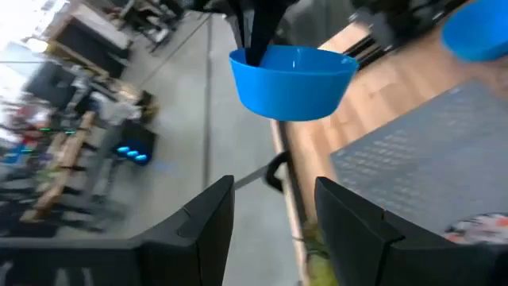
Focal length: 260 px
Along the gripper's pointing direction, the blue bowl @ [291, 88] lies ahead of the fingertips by 4.3in.
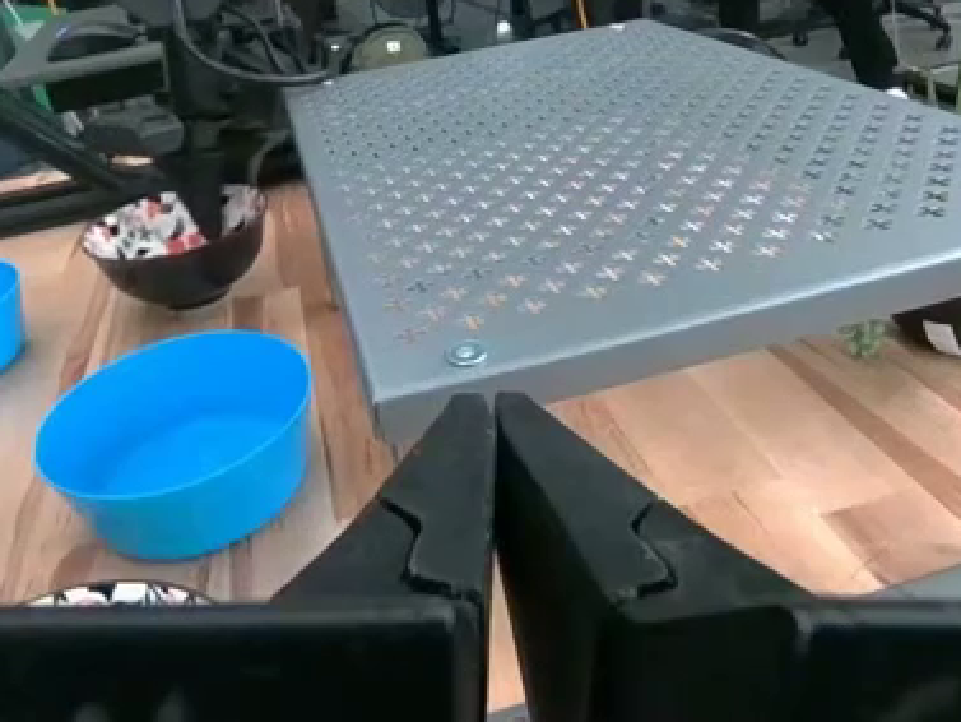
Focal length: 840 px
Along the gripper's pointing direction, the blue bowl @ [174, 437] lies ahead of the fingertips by 10.3in.
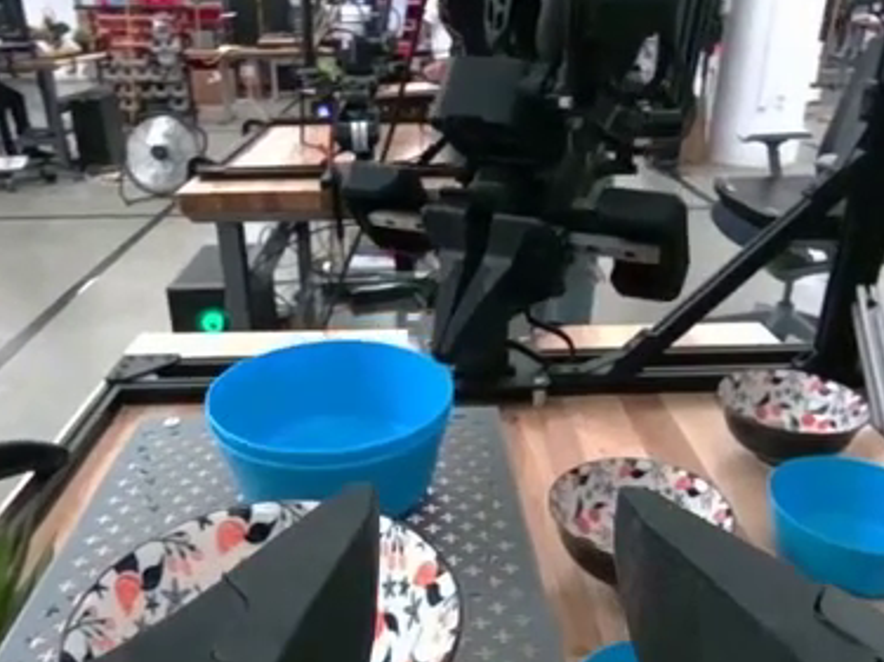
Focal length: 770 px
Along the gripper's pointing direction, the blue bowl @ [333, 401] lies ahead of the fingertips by 12.0in.
